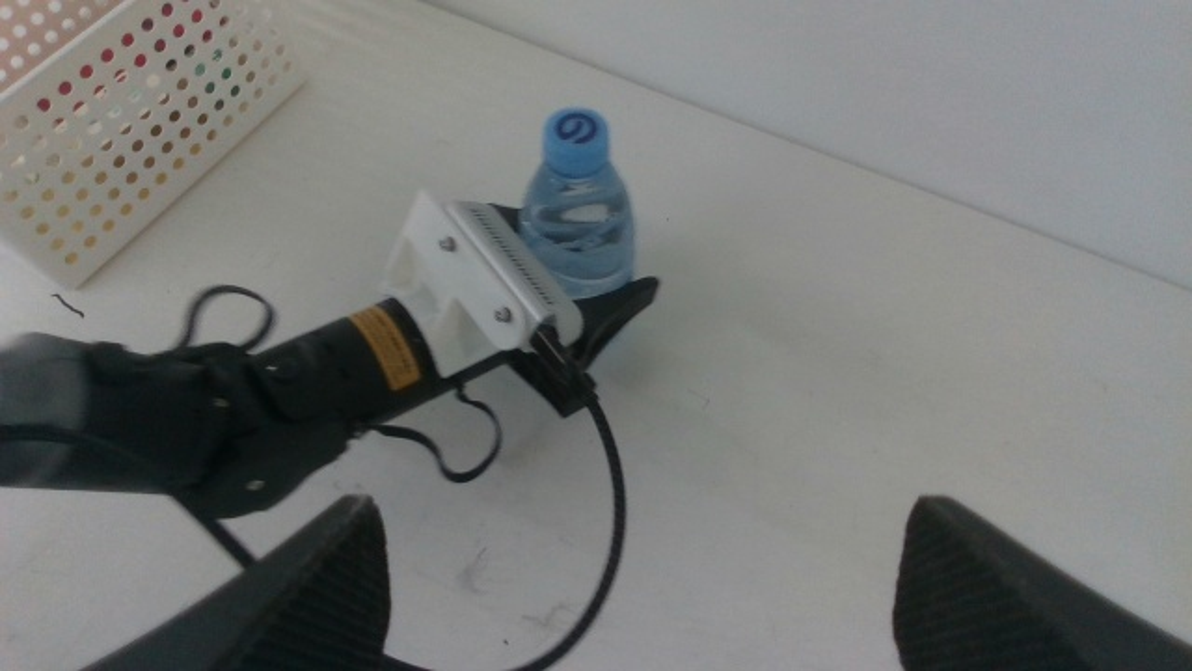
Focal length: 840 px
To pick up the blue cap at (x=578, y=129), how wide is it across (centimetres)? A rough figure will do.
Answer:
3 cm
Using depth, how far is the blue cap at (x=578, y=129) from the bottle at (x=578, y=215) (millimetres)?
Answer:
40 mm
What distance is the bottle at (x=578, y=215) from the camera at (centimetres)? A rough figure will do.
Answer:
39 cm
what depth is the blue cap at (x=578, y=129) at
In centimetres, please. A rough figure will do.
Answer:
37 cm
